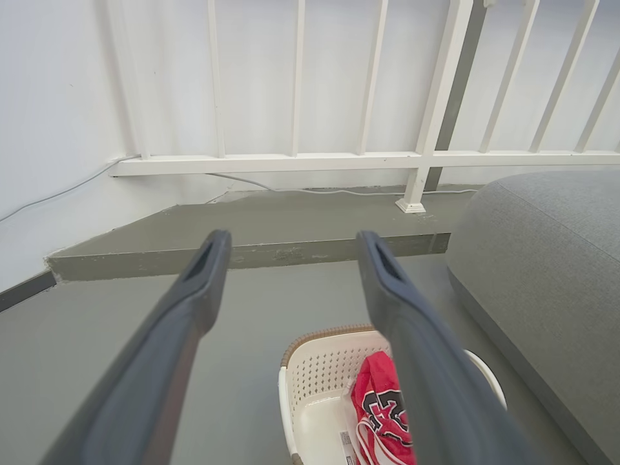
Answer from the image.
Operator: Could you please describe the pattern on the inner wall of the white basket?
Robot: The inner wall of the basket is dotted with rows of small holes.
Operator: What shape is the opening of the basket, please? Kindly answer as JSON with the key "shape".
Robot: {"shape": "rounded rectangle"}
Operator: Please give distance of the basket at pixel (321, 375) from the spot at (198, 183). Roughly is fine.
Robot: 72 cm
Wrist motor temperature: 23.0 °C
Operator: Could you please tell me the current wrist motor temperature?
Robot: The wrist motor temperature is 23.0 °C.
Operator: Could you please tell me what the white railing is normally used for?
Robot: Keeping people from falling
